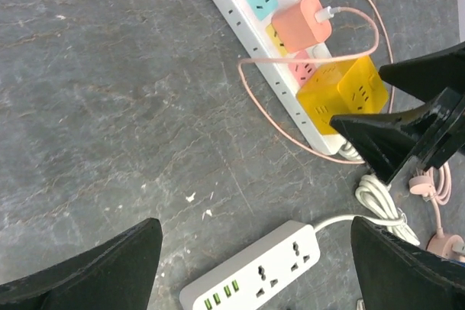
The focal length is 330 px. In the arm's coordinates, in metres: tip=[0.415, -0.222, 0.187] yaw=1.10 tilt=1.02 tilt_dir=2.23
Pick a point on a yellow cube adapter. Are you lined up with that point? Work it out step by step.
Yellow cube adapter: pixel (344, 90)
Going straight down, the gripper lands at: (143, 204)
Offset right in the picture ≈ 0.160 m
Offset up in the picture ≈ 0.104 m
Picture right, in the arm's axes = (cos(yaw), sin(yaw)) = (cos(1.10), sin(1.10)) = (0.454, 0.891)
Picture up, in the arm's axes = (-sin(yaw), cos(yaw)) = (-0.891, 0.454)
Move = offset right * picture right + offset up * picture up = 0.160 * (0.454, 0.891) + 0.104 * (-0.891, 0.454) = (-0.020, 0.190) m
Target = tip + move = (0.415, -0.222) + (-0.020, 0.190) = (0.395, -0.032) m
Length of the move = sqrt((-0.020)^2 + 0.190^2) = 0.191 m
Lined up (within 0.02 m)? 0.191 >= 0.02, so no
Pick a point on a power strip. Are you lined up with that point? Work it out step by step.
Power strip: pixel (225, 295)
Going straight down, the gripper lands at: (143, 204)
Offset right in the picture ≈ 0.068 m
Offset up in the picture ≈ -0.088 m
Picture right, in the arm's axes = (cos(yaw), sin(yaw)) = (cos(1.10), sin(1.10)) = (0.454, 0.891)
Picture up, in the arm's axes = (-sin(yaw), cos(yaw)) = (-0.891, 0.454)
Move = offset right * picture right + offset up * picture up = 0.068 * (0.454, 0.891) + (-0.088) * (-0.891, 0.454) = (0.109, 0.021) m
Target = tip + move = (0.415, -0.222) + (0.109, 0.021) = (0.524, -0.201) m
Length of the move = sqrt(0.109^2 + 0.021^2) = 0.111 m
Lined up (within 0.02 m)? 0.111 >= 0.02, so no
